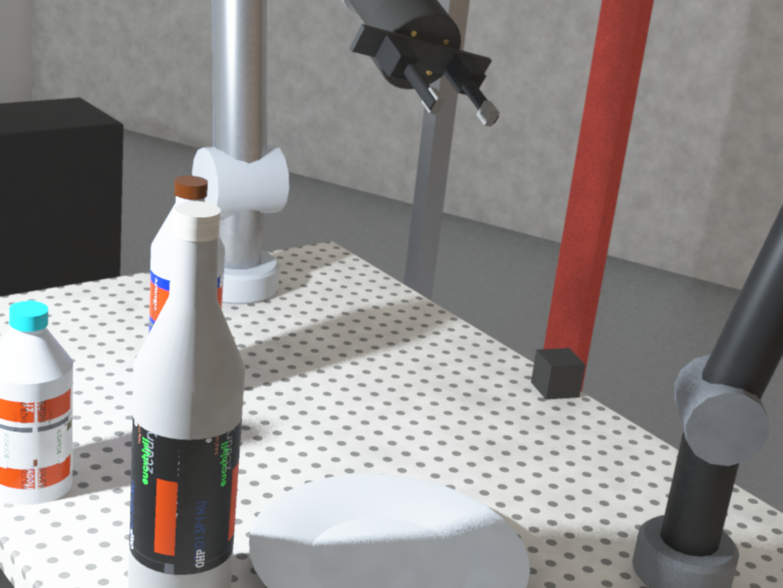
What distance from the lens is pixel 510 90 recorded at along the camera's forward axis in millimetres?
4328

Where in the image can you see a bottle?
(34, 409)

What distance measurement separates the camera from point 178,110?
4.97 metres

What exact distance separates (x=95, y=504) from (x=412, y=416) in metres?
0.33

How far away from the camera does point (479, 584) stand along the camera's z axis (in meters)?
0.98

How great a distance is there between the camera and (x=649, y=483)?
1161mm

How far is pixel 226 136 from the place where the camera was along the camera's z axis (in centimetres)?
137.9

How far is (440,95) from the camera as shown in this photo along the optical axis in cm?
99.0

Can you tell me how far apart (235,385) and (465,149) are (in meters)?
3.68

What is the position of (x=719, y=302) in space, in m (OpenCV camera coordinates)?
(1.051, 0.027, 4.068)

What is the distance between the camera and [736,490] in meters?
1.17

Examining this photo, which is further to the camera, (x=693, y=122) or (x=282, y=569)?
(x=693, y=122)

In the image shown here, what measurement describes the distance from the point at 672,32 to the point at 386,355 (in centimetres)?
296.1

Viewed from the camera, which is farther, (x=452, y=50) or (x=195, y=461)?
(x=452, y=50)

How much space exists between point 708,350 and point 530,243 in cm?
87.3

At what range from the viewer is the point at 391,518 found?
1.06 meters

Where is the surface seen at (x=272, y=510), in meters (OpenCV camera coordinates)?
(-0.097, 0.175, 1.027)

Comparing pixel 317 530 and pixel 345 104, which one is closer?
pixel 317 530
